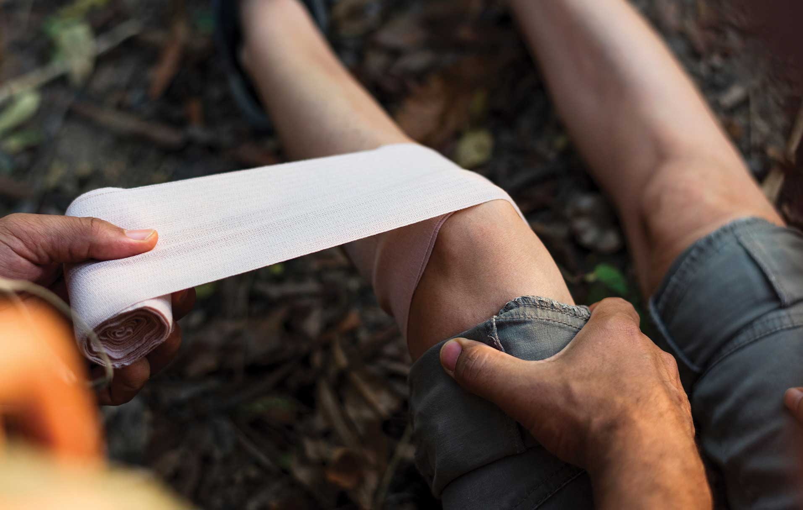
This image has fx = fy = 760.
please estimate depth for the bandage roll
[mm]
569
